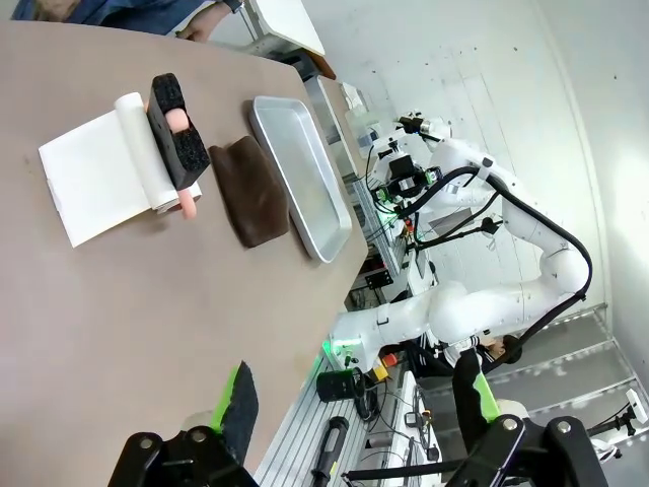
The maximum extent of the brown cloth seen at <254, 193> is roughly 16.0 centimetres.
